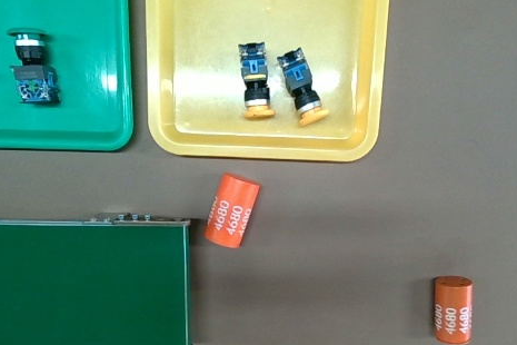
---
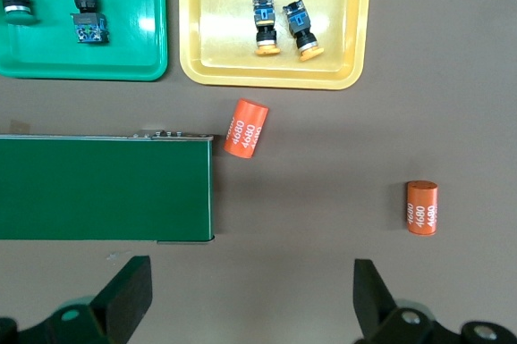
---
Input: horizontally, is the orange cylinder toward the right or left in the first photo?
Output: right
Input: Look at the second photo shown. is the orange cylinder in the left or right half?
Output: right
